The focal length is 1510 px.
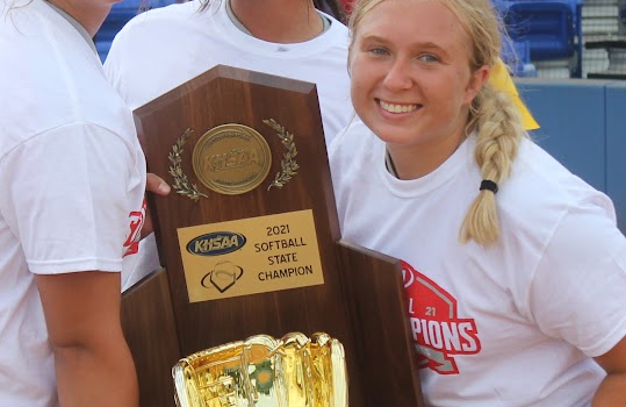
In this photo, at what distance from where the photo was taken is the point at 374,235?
2.44 m

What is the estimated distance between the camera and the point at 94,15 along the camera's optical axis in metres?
2.31

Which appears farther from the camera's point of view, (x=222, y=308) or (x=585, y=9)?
(x=585, y=9)

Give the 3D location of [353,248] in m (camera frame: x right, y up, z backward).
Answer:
(0.06, -0.07, -2.35)

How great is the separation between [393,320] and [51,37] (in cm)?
67

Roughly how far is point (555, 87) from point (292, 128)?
754 centimetres

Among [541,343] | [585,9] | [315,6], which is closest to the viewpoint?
[541,343]

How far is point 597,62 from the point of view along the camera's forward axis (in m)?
11.0

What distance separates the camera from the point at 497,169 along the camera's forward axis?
2.27m

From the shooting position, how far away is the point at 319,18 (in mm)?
3036

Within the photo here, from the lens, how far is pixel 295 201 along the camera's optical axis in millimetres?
2406

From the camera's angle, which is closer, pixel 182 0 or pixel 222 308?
pixel 222 308

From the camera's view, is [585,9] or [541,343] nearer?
[541,343]

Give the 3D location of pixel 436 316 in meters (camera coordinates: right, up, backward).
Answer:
(0.19, -0.17, -2.33)

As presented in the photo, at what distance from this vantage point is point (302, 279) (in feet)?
7.87

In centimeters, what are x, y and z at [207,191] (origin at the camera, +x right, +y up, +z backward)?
(-17, 2, -241)

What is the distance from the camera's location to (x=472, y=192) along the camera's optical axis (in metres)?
2.32

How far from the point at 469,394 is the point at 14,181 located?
0.79 meters

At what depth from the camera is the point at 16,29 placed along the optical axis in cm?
214

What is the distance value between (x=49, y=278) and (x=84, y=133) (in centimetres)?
20

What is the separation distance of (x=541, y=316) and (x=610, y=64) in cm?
920

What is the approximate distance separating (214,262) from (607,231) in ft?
2.03

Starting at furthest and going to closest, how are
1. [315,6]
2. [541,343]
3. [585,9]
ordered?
[585,9], [315,6], [541,343]
